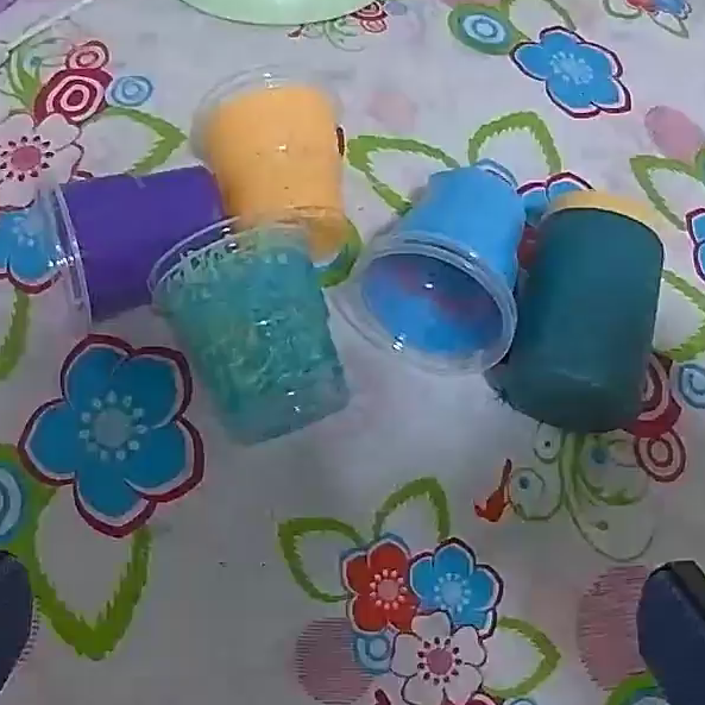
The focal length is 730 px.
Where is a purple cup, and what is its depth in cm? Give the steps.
Location: (114, 227)
Edge pixels: (54, 258), (217, 220)
Apparent span = sqrt((217 - 54)^2 + (258 - 220)^2) = 167 px
Physical span: about 7.5 cm
Depth = focal length * physical span / apparent span = 730 * 7.5 / 167 = 32.8 cm
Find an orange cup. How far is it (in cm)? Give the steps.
Location: (265, 125)
Edge pixels: (213, 172), (340, 161)
Apparent span = sqrt((340 - 213)^2 + (172 - 161)^2) = 127 px
Physical span: about 6.1 cm
Depth = focal length * physical span / apparent span = 730 * 6.1 / 127 = 35.1 cm
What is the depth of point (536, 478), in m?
0.329
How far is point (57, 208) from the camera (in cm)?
30.0
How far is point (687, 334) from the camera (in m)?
0.371
